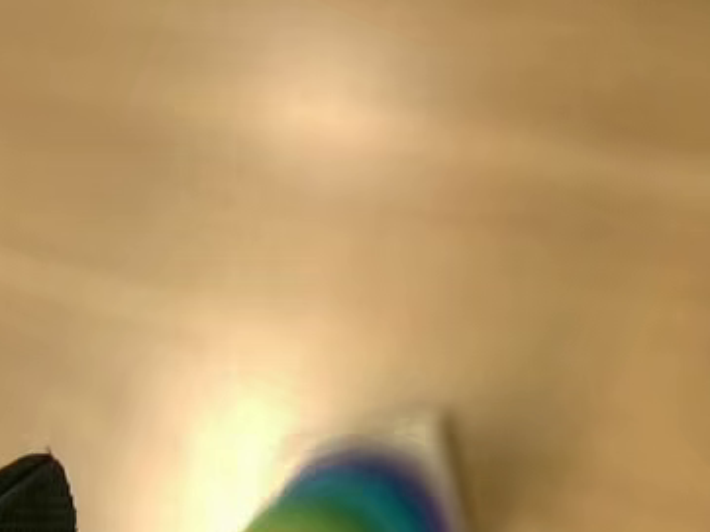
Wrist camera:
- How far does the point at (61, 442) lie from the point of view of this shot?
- Its depth is about 0.386 m.
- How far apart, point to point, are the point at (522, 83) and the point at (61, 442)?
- roughly 0.279 m
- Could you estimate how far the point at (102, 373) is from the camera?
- I'd estimate 0.382 m.
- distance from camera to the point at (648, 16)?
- Its depth is about 0.326 m.
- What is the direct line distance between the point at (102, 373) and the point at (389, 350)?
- Best guess: 0.142 m.
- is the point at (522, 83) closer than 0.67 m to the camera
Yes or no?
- Yes
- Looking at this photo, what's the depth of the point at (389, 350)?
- About 0.348 m from the camera.
